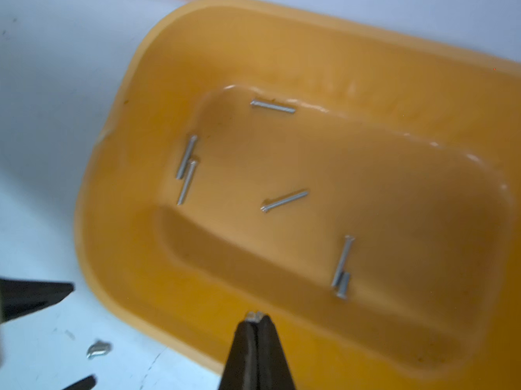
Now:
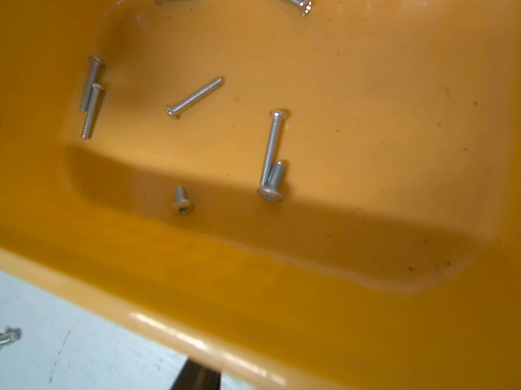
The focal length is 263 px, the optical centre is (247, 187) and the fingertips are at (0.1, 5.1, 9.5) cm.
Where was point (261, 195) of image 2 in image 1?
[333, 294]
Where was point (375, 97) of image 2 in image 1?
[416, 240]
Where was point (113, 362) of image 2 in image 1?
[197, 384]
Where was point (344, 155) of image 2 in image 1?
[390, 276]
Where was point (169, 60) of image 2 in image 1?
[260, 158]
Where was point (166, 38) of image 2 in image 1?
[257, 138]
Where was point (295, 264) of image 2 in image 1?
[350, 345]
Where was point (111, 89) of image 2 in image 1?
[202, 164]
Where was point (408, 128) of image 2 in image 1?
[434, 268]
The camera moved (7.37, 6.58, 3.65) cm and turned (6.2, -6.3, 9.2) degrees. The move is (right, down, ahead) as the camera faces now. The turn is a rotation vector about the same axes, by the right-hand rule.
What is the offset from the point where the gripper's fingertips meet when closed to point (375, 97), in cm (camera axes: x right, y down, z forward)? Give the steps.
In image 1: (416, 240)
Lens distortion: small
Without the rotation = (416, 240) rotated by (-6.2, 6.3, -9.2) degrees = (475, 243)
Parallax in y = 243 − 97 = 146 px
Pixels from centre = 243 − 187 = 56 px
Depth = (focal length × move down − pixels from centre × move ahead) / parallax = (263 × 6.58 − 56 × 3.65) / 146 = (1730.54 − 204.4) / 146 = 1526.14 / 146 = 10.5 cm
Right of the camera ≈ 5.1 cm
Down from the camera ≈ -3.4 cm
Offset = (right, down, depth) − fingertips = (5.1, -3.4, 10.5) − (0.1, 5.1, 9.5) = (5.0, -8.5, 1.0) cm
If I closed now, would that point be between the fingertips? no
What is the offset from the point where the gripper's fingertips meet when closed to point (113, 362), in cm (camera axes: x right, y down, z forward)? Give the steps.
In image 1: (197, 384)
Lens distortion: small
Without the rotation = (197, 384) rotated by (-6.2, 6.3, -9.2) degrees = (260, 434)
Parallax in x = 260 − 113 = 147 px
Pixels from centre = 260 − 247 = 13 px
Depth = (focal length × move right − pixels from centre × move ahead) / parallax = (263 × 7.37 − 13 × 3.65) / 147 = (1938.31 − 47.45) / 147 = 1890.86 / 147 = 12.9 cm
Right of the camera ≈ -6.6 cm
Down from the camera ≈ 8.1 cm
Offset = (right, down, depth) − fingertips = (-6.6, 8.1, 12.9) − (0.1, 5.1, 9.5) = (-6.7, 3.0, 3.4) cm
If I closed now, would that point be between the fingertips? no
